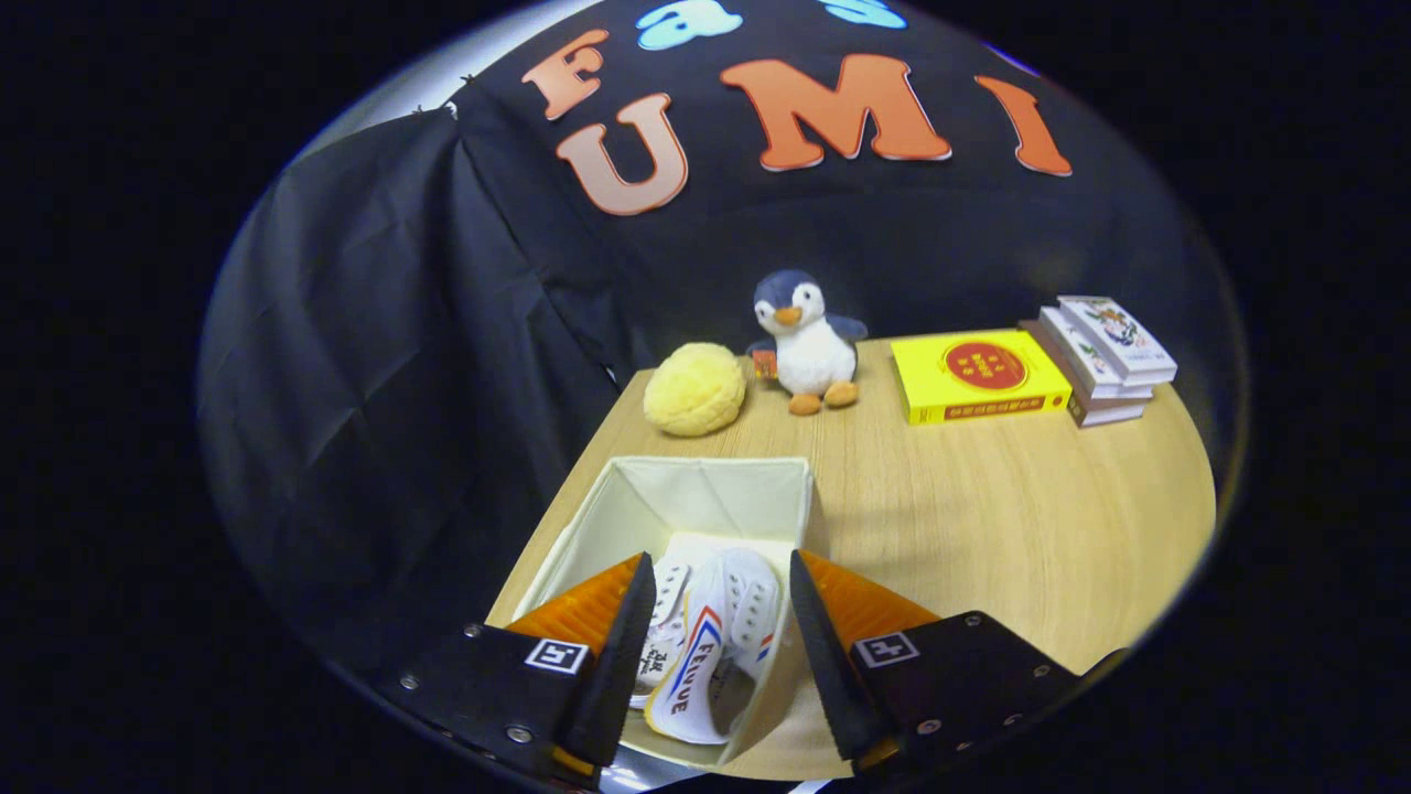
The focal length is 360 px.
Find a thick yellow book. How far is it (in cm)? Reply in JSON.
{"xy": [977, 373], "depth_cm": 41.9}
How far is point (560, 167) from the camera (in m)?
0.622
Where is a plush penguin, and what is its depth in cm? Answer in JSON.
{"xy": [816, 354], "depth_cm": 48.9}
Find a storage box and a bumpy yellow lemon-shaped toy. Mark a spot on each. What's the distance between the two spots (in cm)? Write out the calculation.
Storage box: at (692, 505), depth ≈ 34.0 cm
Bumpy yellow lemon-shaped toy: at (692, 400), depth ≈ 51.6 cm
Gap in the image plane ≈ 12.3 cm
Depth gap = 51.6 - 34.0 = 17.6 cm
Total distance = sqrt(gap in the image plane^2 + depth gap^2) = sqrt(12.3^2 + 17.6^2) = 21.5 cm
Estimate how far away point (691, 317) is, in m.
0.863
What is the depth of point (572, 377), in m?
0.974
